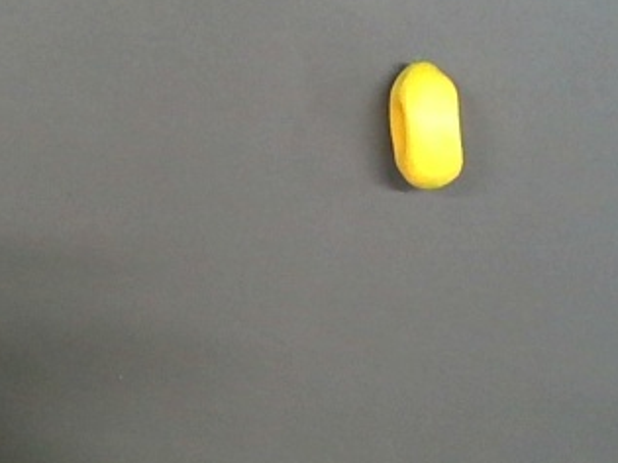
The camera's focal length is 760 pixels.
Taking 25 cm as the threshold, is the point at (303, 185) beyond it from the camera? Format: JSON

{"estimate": true}

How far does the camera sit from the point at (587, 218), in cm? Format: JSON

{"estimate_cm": 57.8}

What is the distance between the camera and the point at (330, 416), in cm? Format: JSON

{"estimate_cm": 59.8}

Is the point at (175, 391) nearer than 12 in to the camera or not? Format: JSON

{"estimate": false}

